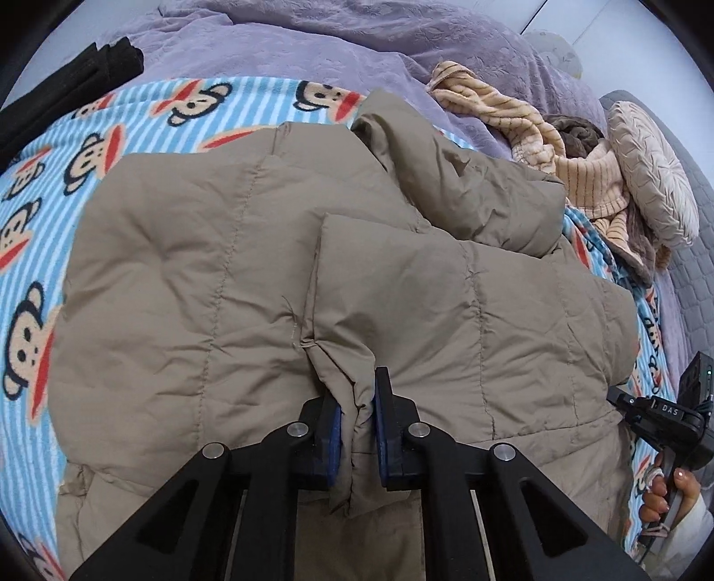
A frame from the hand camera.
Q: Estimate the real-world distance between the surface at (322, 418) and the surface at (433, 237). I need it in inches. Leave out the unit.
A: 4.5
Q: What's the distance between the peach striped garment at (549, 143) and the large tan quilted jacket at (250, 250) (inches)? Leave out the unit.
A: 21.3
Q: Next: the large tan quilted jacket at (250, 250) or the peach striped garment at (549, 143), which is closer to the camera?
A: large tan quilted jacket
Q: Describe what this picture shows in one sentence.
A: A black two-jawed gripper pinches a fold of a tan padded garment lying on a blue striped cover with cartoon monkey faces, while a hand holds another black gripper at the right.
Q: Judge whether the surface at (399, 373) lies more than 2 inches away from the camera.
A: Yep
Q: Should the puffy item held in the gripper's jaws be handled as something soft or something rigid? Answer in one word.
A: Soft
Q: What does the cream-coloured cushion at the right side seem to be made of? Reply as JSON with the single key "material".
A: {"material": "fabric"}
